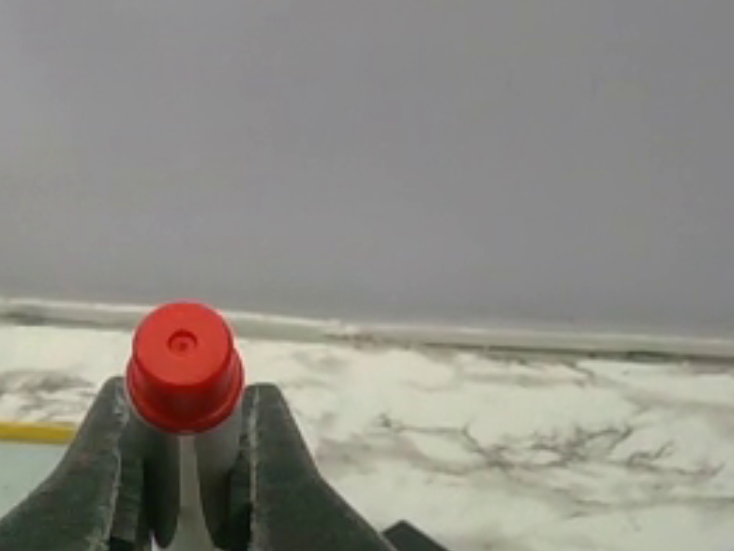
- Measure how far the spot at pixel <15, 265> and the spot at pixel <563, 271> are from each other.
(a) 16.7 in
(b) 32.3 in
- a
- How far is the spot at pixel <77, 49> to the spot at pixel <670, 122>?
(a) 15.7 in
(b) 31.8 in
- a
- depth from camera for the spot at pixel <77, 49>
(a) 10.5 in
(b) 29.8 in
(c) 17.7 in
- b
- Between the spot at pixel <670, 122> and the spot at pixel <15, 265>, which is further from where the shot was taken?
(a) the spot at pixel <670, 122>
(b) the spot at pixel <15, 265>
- b
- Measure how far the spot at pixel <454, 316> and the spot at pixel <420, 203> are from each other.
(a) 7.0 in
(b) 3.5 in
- b
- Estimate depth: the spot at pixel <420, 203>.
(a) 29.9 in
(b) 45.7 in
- a
